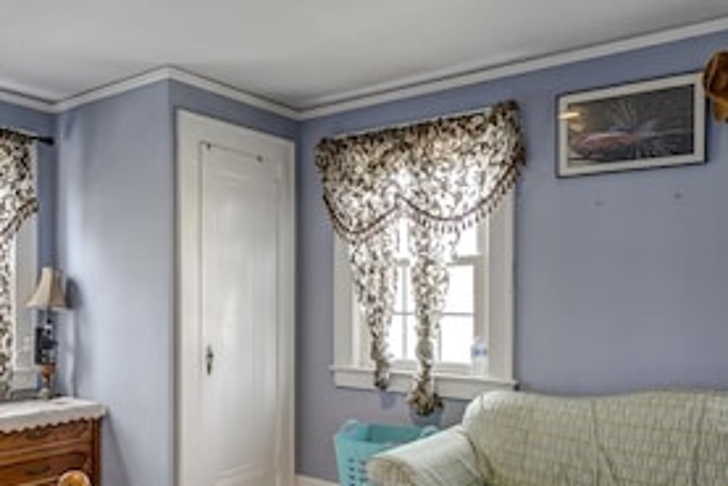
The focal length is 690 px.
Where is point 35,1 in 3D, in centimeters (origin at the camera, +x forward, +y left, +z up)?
(266, 131, 95)

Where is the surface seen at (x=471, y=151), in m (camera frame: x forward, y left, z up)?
(3.57, -0.51, 0.45)

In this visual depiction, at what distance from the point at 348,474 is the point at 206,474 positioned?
788mm

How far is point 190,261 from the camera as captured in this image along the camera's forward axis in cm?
346

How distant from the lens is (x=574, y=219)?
131 inches

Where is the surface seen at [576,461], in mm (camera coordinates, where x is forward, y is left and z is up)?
(2859, -848, -899)

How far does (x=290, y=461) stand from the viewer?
407cm

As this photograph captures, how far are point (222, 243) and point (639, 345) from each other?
2.10 meters

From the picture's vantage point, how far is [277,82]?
3774 mm

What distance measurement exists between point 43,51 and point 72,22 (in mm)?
426

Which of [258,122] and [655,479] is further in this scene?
[258,122]

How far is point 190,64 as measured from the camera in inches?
135

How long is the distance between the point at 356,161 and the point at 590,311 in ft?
4.84

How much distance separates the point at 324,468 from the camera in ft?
13.1

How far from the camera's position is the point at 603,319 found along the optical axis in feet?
10.6

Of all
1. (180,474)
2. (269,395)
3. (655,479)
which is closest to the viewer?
(655,479)

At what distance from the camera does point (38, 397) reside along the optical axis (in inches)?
144

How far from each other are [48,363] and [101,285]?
539 mm

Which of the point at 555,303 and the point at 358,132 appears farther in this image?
the point at 358,132

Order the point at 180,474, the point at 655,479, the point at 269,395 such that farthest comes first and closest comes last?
1. the point at 269,395
2. the point at 180,474
3. the point at 655,479

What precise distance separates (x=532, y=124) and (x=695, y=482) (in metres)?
1.73

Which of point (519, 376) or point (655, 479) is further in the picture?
point (519, 376)

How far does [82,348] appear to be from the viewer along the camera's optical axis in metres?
3.75
